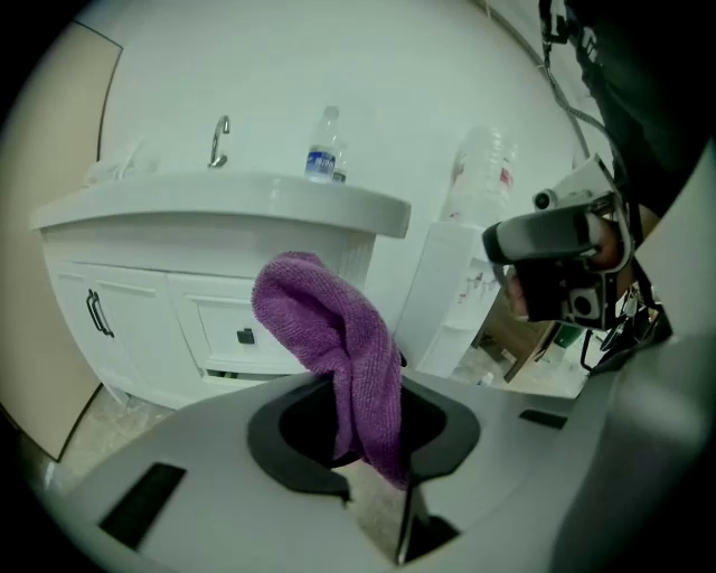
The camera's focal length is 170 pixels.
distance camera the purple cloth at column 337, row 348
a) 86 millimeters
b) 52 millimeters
a) 86 millimeters

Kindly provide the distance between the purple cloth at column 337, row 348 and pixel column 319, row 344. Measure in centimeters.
1.0 centimeters.

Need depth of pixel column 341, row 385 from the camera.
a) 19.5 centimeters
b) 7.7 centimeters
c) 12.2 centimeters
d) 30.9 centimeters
b) 7.7 centimeters

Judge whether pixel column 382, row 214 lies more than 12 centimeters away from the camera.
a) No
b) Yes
b) Yes

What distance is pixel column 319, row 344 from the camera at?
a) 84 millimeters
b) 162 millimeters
a) 84 millimeters

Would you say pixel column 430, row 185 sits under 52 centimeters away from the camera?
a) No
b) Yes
a) No

